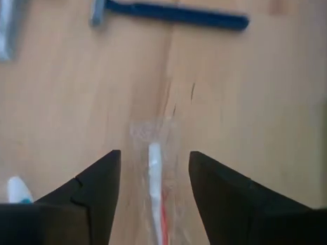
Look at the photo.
from the fingertips, is the wrapped red-and-white toothbrush near (155, 177) under 0.07 m away
Write 1 for yes and 0 for no. -> 1
